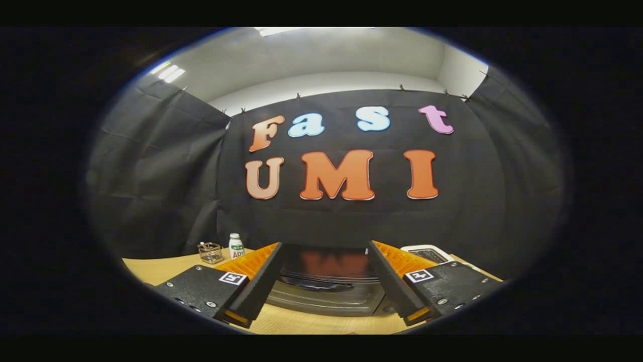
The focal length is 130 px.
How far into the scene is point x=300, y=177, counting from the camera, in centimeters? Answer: 77.8 centimeters
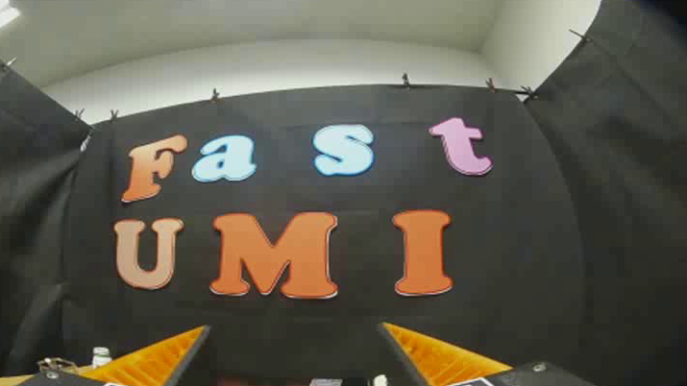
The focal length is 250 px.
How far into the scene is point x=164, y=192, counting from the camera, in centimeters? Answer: 76.4 centimeters
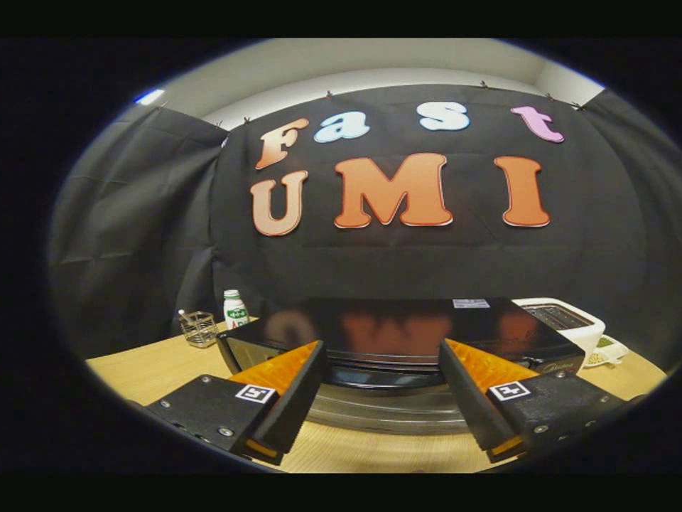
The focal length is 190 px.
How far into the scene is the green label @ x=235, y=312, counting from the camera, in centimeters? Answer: 41.5 centimeters
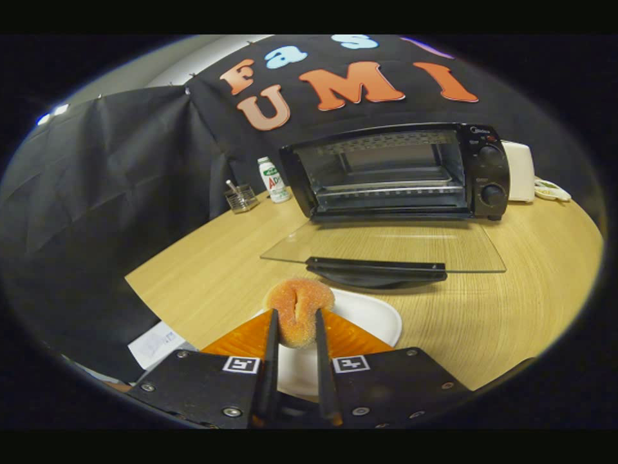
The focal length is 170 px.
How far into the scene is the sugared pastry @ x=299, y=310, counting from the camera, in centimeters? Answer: 12.5 centimeters
